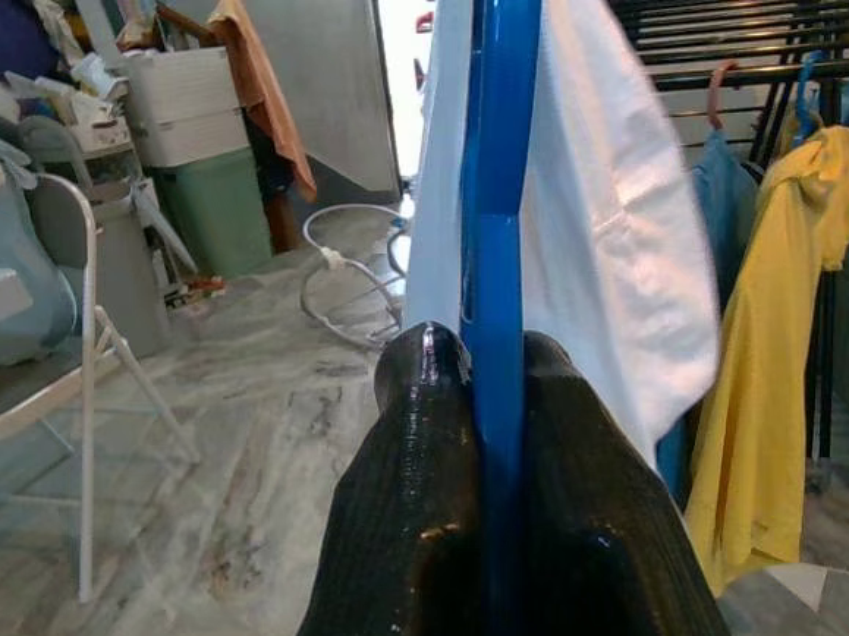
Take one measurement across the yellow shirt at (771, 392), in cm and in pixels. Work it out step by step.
Physical size ≈ 56.1 cm
Opposite edges: (725, 585), (834, 128)
Size in the image = √((834 - 725)² + (585 - 128)²) = 470 px
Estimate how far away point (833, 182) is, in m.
0.64
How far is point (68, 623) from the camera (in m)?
1.12
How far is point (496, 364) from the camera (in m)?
0.07
